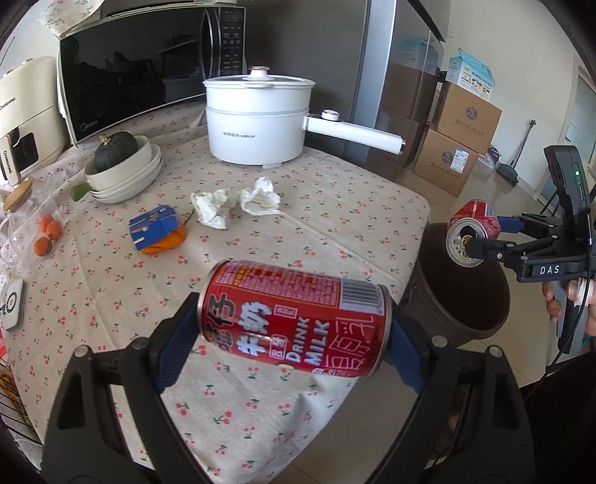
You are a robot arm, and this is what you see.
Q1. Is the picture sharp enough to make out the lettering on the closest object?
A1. Yes, the large lettering is readable.

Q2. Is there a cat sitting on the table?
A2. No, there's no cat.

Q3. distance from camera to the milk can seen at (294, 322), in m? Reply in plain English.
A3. The depth is 0.087 m.

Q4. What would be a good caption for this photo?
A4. A gripper holds a red drink can above a table with a cherry-patterned cloth while another gripper holds a can over a bin.

